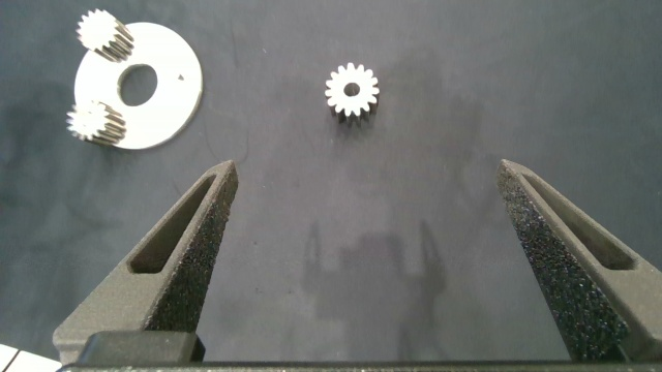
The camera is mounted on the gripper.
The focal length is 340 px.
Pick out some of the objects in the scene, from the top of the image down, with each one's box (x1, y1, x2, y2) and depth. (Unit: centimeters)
white plastic gear: [78, 9, 133, 62]; 34.0 cm
white object: [74, 23, 203, 149]; 35.3 cm
white plastic gear: [325, 63, 380, 122]; 32.3 cm
white plastic gear: [66, 102, 125, 145]; 32.8 cm

